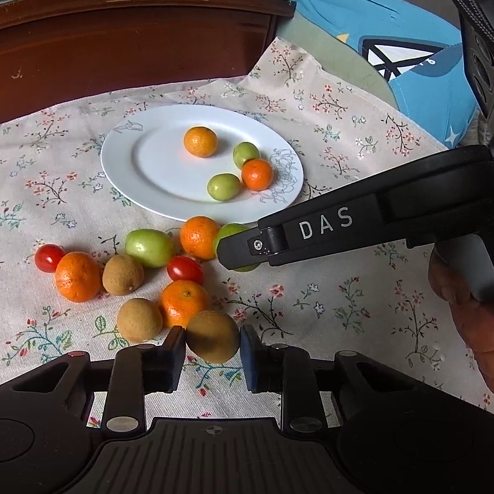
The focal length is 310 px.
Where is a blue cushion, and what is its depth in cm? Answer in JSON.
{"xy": [382, 43], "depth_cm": 27.4}
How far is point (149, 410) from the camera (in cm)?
16.2
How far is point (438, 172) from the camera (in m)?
0.06
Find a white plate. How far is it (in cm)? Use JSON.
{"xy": [147, 169], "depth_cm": 28.4}
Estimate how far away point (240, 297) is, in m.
0.22
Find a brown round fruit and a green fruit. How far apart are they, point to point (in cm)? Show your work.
Brown round fruit: pixel (213, 336), depth: about 14.0 cm
Green fruit: pixel (150, 247), depth: about 21.0 cm
Offset across the image: about 6.1 cm
Depth offset = 21.0 - 14.0 = 7.0 cm
Straight-line distance = sqrt(offset across the image^2 + depth offset^2) = sqrt(6.1^2 + 7.0^2) = 9.3 cm
